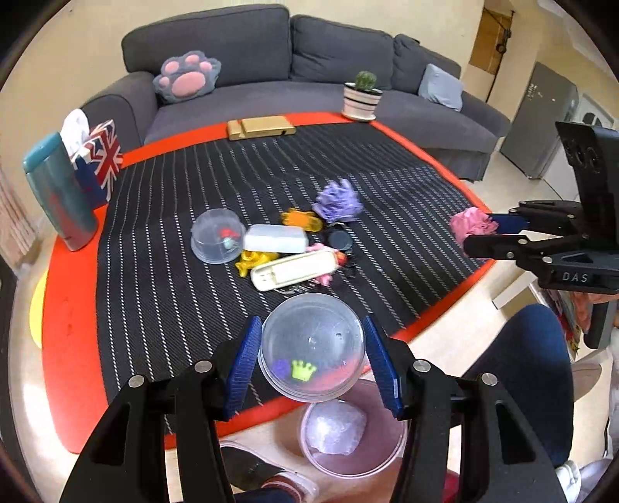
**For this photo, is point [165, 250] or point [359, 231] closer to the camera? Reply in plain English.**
Should be point [165, 250].

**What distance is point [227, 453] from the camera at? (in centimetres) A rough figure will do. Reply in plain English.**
41 centimetres from the camera.

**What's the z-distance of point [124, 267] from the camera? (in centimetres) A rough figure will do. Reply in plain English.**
Point [124, 267] sits about 20 centimetres away.

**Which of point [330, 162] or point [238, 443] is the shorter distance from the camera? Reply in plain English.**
Point [330, 162], it seems.

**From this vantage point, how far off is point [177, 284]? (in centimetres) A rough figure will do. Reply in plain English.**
The camera is 20 centimetres from point [177, 284].

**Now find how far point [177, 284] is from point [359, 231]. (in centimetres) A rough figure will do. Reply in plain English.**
I get 21 centimetres.

